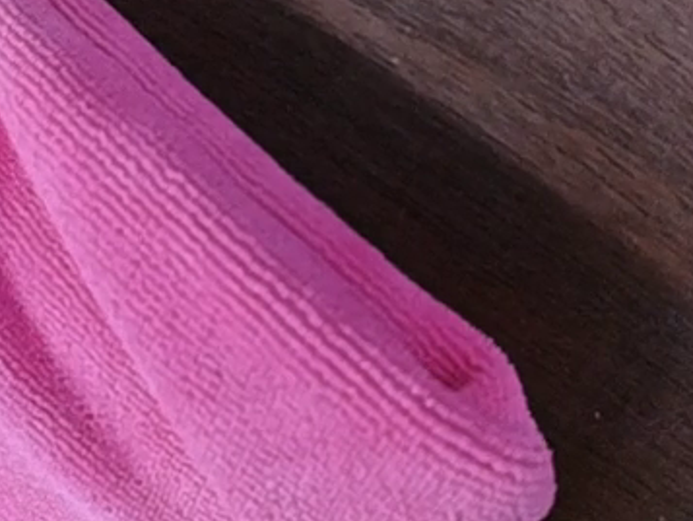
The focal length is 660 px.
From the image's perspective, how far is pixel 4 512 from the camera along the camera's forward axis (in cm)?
10.2

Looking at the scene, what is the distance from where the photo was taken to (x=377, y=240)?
0.088 metres

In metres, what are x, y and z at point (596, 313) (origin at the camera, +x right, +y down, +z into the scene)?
(0.032, 0.007, 0.080)

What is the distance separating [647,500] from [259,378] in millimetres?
55

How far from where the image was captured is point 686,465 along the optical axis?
0.078 m

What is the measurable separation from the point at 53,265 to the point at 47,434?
0.025 m

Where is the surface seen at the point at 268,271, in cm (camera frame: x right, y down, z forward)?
(-0.9, 0.1, 7.2)

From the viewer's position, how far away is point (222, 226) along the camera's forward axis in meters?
0.074

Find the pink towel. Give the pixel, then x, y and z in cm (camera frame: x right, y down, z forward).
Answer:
(117, 393), at (-3.2, 1.8, 8.8)

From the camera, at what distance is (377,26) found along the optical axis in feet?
0.279

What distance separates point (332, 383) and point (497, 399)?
18mm

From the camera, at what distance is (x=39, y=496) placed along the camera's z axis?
0.322 feet

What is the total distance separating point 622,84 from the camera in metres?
0.077

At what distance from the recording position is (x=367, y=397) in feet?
0.227

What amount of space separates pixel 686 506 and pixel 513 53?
6.6 cm
